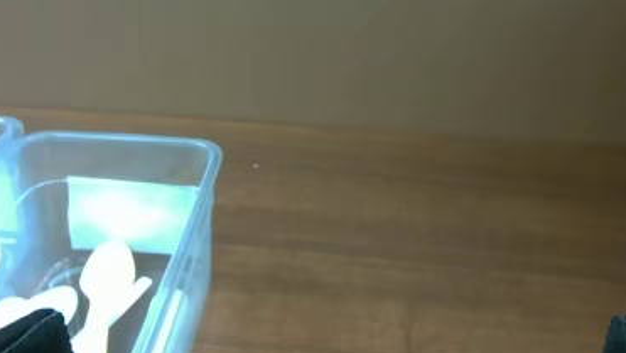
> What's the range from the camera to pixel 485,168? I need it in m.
Depth: 0.56m.
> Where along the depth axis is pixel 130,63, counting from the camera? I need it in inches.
Roughly 24in.
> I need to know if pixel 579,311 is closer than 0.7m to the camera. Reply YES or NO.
YES
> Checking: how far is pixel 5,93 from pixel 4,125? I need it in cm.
Estimated: 31cm.
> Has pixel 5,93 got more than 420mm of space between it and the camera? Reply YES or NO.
YES
